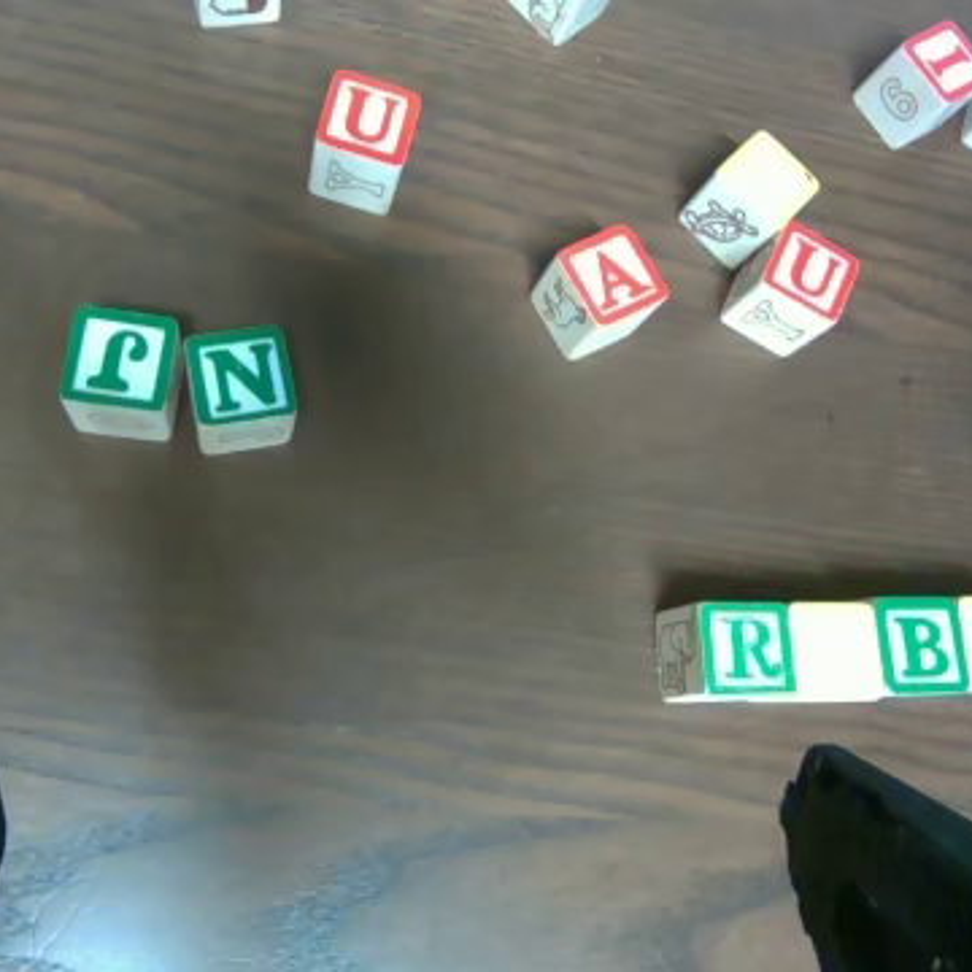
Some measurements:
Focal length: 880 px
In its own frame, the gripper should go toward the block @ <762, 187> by 131 mm to the right and 32 mm up.
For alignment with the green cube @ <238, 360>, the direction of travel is left.
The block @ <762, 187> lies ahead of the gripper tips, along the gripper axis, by 248 mm.
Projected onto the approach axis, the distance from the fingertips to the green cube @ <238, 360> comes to 178 mm.
